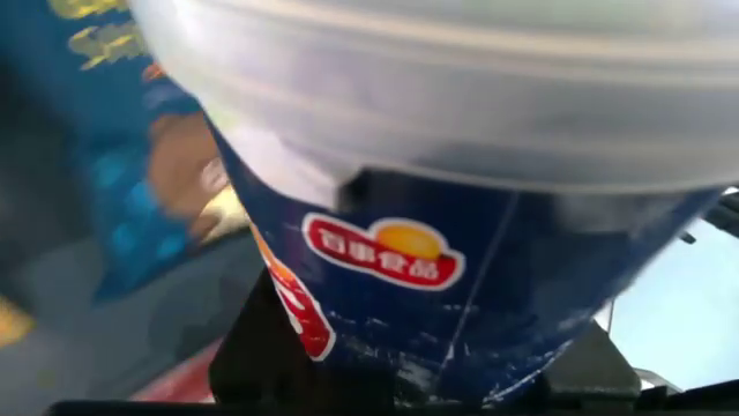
<question>What's the 3D distance the surface at (x=163, y=109) to the surface at (x=126, y=296)? (in centimetres) Round it. Answer in JSON.</question>
<answer>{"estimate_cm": 15}</answer>
<question>If I drew a straight line from the surface at (x=164, y=339) to the surface at (x=106, y=333), how long would it be? (in centimetres) Round it. Answer in JSON.</question>
<answer>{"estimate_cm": 4}</answer>
<question>Give the depth of the surface at (x=164, y=339) relative to the camera. (in centimetres) Round it. Answer in JSON.</question>
<answer>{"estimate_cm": 28}</answer>
<question>Let me know the depth of the surface at (x=132, y=326). (in centimetres) Round it. Answer in JSON.</question>
<answer>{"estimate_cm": 28}</answer>
<question>Q: distance between the surface at (x=132, y=326) and the surface at (x=209, y=324)? (in centimetres) Round it. Answer in JSON.</question>
<answer>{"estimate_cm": 5}</answer>
<question>Where along the depth axis is the surface at (x=126, y=327), counting from the camera? (in centimetres) Round it. Answer in JSON.</question>
<answer>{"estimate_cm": 28}</answer>
<question>What's the depth of the surface at (x=209, y=324) in this frame? (in centimetres) Round it. Answer in JSON.</question>
<answer>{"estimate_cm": 29}</answer>
<question>Give me the depth of the surface at (x=126, y=296). (in centimetres) Round it. Answer in JSON.</question>
<answer>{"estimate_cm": 29}</answer>
